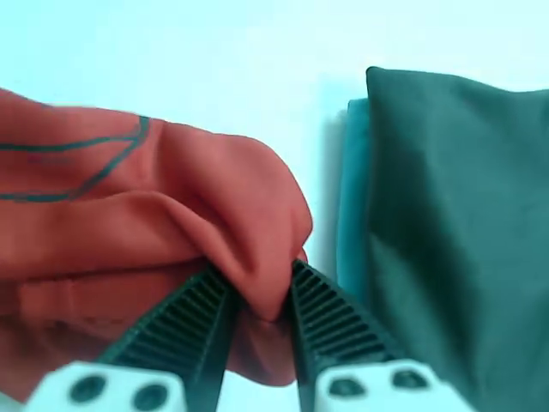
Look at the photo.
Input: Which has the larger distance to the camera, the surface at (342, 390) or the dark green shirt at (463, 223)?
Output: dark green shirt at (463, 223)
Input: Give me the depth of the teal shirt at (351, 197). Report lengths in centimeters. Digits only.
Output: 17.6
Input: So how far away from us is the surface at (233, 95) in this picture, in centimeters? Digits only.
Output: 20.3
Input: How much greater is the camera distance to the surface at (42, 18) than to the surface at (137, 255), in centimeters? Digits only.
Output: 9.0
